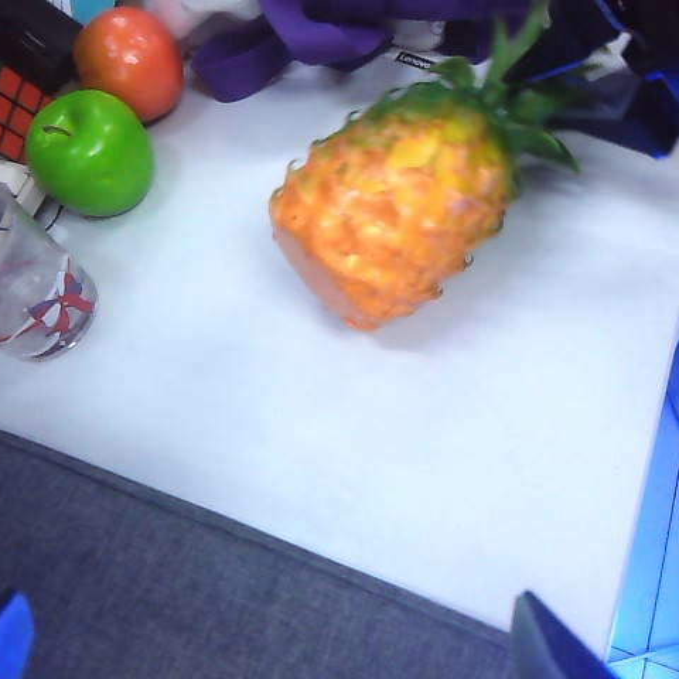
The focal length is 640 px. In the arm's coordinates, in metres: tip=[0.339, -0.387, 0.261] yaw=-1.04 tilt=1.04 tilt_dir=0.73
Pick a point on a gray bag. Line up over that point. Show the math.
Gray bag: at (149, 580)
Where the gripper would land: (462, 666)
Error right in the picture ≈ -0.147 m
Error up in the picture ≈ 0.036 m
Picture right, in the arm's axes = (cos(yaw), sin(yaw)) = (cos(-1.04), sin(-1.04)) = (0.506, -0.862)
Picture up, in the arm's axes = (-sin(yaw), cos(yaw)) = (0.862, 0.506)
Move = error right × picture right + error up × picture up = -0.147 × (0.506, -0.862) + 0.036 × (0.862, 0.506) = (-0.043, 0.145) m
New position = tip + move = (0.339, -0.387) + (-0.043, 0.145) = (0.296, -0.242) m
Distance to move = √((-0.043)² + 0.145²) = 0.151 m
Lined up already (within 0.02 m)? 0.151 ≥ 0.02, so no
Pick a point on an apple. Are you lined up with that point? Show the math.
Apple: at (92, 150)
Where the gripper would land: (462, 666)
Error right in the picture ≈ -0.203 m
Error up in the picture ≈ 0.291 m
Picture right, in the arm's axes = (cos(yaw), sin(yaw)) = (cos(-1.04), sin(-1.04)) = (0.506, -0.862)
Picture up, in the arm's axes = (-sin(yaw), cos(yaw)) = (0.862, 0.506)
Move = error right × picture right + error up × picture up = -0.203 × (0.506, -0.862) + 0.291 × (0.862, 0.506) = (0.148, 0.322) m
New position = tip + move = (0.339, -0.387) + (0.148, 0.322) = (0.487, -0.065) m
Distance to move = √(0.148² + 0.322²) = 0.354 m
Lined up (within 0.02 m)? 0.354 ≥ 0.02, so no
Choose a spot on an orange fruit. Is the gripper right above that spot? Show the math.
Orange fruit: at (129, 60)
Where the gripper would land: (462, 666)
Error right in the picture ≈ -0.187 m
Error up in the picture ≈ 0.366 m
Picture right, in the arm's axes = (cos(yaw), sin(yaw)) = (cos(-1.04), sin(-1.04)) = (0.506, -0.862)
Picture up, in the arm's axes = (-sin(yaw), cos(yaw)) = (0.862, 0.506)
Move = error right × picture right + error up × picture up = -0.187 × (0.506, -0.862) + 0.366 × (0.862, 0.506) = (0.221, 0.346) m
New position = tip + move = (0.339, -0.387) + (0.221, 0.346) = (0.560, -0.041) m
Distance to move = √(0.221² + 0.346²) = 0.411 m
Lined up (within 0.02 m)? 0.411 ≥ 0.02, so no
